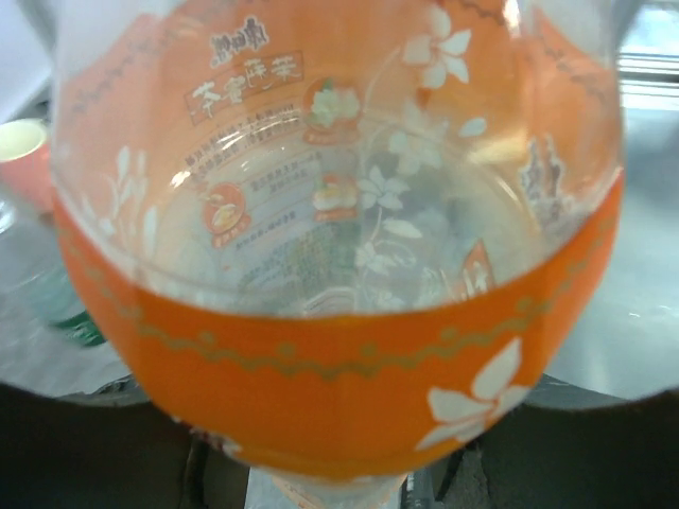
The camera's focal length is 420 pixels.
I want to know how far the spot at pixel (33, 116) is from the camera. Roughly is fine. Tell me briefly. The spot at pixel (33, 116) sits about 0.75 metres away.
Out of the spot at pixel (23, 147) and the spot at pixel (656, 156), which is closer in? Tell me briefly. The spot at pixel (23, 147) is the nearer one.
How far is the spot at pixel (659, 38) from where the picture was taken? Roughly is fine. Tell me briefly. Looks like 0.83 metres.
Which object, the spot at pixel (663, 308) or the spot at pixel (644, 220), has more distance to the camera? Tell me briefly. The spot at pixel (644, 220) is the more distant one.
